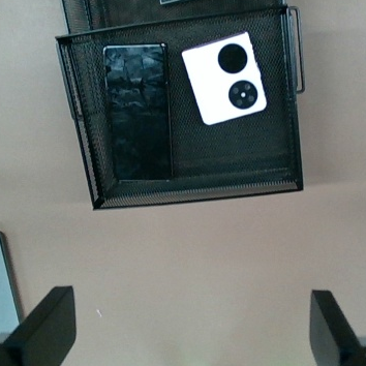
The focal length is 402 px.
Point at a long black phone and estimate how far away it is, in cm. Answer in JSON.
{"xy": [138, 111], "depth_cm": 45.2}
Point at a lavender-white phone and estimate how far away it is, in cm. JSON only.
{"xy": [222, 78], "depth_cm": 42.8}
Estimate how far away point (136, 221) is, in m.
0.638
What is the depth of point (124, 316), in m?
0.683
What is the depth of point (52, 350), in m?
0.129
